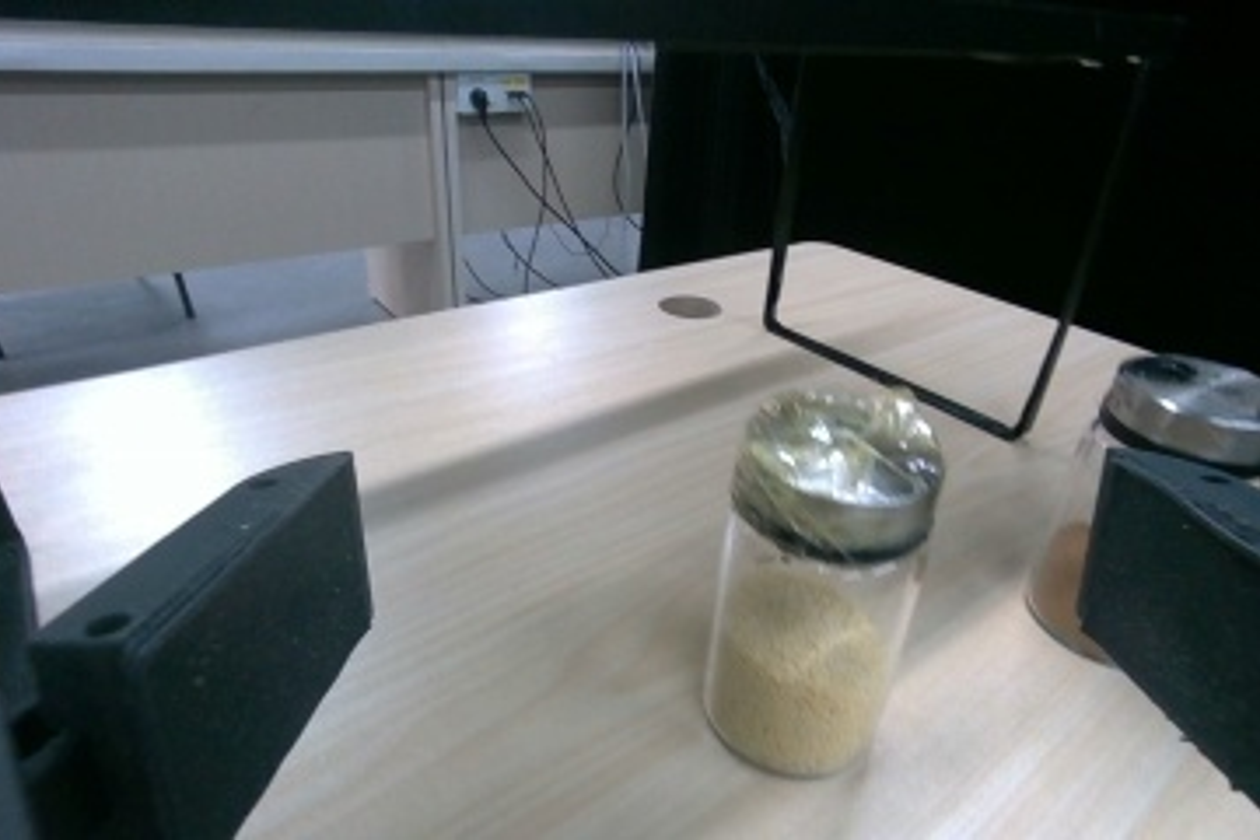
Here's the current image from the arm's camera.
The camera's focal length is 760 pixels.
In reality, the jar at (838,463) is 5.4 cm wide.
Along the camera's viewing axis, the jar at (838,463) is 19.5 cm out.
